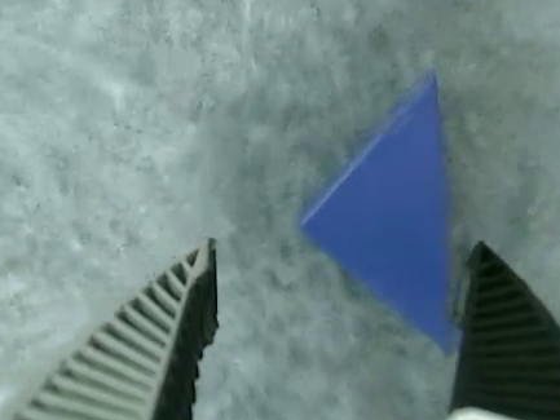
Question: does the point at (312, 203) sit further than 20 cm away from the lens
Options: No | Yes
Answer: No

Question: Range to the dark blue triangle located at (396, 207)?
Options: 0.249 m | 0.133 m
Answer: 0.133 m

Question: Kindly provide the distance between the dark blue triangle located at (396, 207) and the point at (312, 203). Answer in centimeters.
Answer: 2.0 cm

